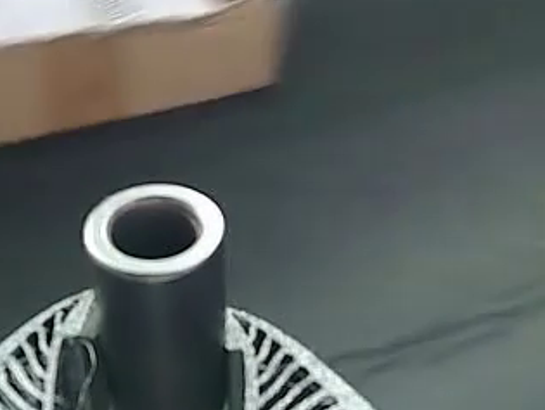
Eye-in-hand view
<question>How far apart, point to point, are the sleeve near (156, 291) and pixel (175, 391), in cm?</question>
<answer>Looks like 2.1 cm.</answer>
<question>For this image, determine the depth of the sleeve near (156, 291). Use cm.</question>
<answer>Approximately 10.4 cm.</answer>
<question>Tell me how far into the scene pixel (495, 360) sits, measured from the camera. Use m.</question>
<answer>About 0.278 m.</answer>
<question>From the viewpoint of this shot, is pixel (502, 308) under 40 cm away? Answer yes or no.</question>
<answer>yes</answer>
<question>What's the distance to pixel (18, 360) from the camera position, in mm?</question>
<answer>About 107 mm.</answer>
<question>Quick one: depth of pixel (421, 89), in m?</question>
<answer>Roughly 0.417 m.</answer>
